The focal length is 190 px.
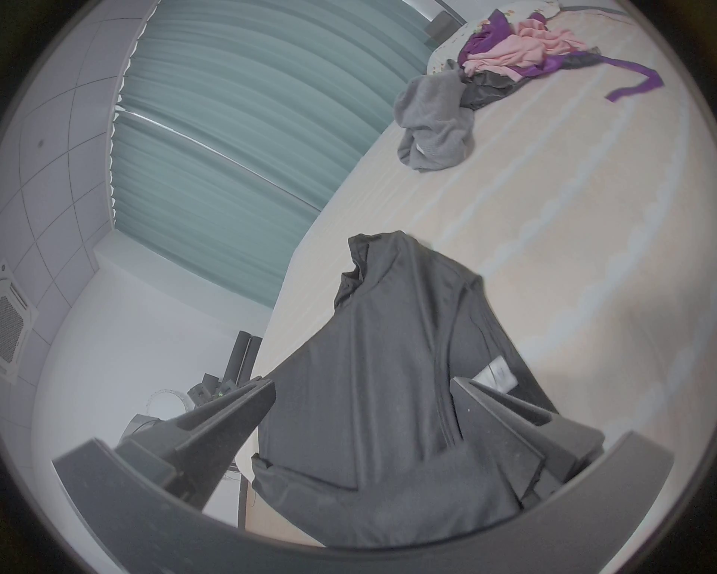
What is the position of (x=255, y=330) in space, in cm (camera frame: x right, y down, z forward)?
(-134.4, 56.7, 231.4)

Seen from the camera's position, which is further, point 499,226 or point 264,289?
point 264,289

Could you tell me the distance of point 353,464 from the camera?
0.16 metres

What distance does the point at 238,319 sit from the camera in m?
2.22

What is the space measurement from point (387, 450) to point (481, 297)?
0.15 m

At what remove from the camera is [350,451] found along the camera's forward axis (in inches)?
6.58

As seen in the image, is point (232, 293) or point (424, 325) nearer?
point (424, 325)

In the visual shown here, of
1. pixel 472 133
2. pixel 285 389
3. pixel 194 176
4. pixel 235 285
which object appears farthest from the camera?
pixel 235 285

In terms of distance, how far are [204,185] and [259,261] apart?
0.99 metres

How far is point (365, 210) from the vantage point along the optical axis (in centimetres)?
50.2

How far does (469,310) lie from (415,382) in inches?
3.01

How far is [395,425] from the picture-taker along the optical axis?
146 mm

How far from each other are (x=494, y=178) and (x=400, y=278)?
0.17 metres

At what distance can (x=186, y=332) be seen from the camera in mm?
1815

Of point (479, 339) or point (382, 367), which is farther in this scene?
point (382, 367)

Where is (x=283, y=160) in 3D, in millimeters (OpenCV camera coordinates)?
(-579, -982, 1291)

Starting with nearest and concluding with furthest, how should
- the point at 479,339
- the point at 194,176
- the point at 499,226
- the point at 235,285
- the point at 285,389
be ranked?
the point at 479,339
the point at 499,226
the point at 285,389
the point at 194,176
the point at 235,285

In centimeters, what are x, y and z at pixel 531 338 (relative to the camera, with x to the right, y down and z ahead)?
(12.0, 3.6, 10.4)

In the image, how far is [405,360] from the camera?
0.566 ft

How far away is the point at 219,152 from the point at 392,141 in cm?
147.5

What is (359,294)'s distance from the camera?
313mm

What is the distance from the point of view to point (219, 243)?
182.2 cm

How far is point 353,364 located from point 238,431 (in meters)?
0.19
